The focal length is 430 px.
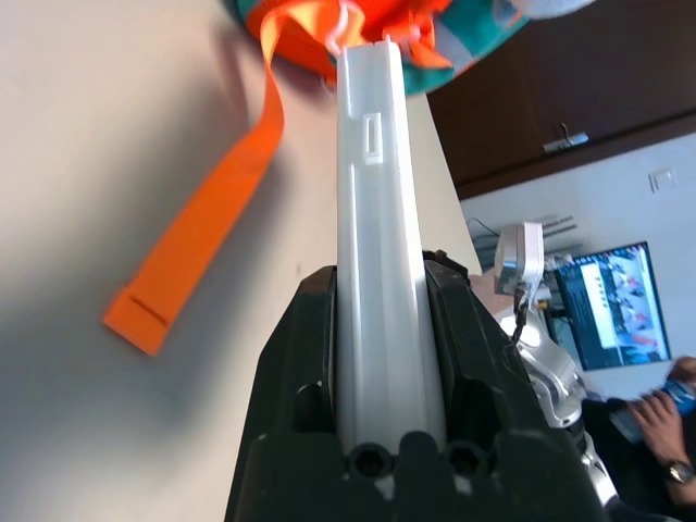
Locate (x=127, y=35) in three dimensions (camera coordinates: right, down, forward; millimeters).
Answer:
(-108, -111, 209)

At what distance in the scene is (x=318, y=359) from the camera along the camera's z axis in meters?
0.082

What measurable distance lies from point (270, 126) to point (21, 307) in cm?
17.8

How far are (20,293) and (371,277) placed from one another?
12.7 centimetres

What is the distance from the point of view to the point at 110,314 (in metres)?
0.173

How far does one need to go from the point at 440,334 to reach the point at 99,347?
5.55 inches

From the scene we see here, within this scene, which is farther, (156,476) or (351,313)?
(156,476)

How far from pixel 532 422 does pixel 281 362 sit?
0.045 m

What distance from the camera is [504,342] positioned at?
0.085 m

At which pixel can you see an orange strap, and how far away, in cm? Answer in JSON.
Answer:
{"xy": [206, 218], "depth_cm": 22.6}

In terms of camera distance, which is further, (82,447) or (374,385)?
(82,447)

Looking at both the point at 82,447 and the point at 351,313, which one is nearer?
the point at 351,313

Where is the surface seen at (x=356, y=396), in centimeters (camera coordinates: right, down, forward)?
(0.1, 2.8, 8.9)

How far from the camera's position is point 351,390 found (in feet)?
0.295

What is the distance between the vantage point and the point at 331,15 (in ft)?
0.829

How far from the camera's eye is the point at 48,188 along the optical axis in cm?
16.3

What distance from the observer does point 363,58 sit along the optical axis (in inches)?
6.00

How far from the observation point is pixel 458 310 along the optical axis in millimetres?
94
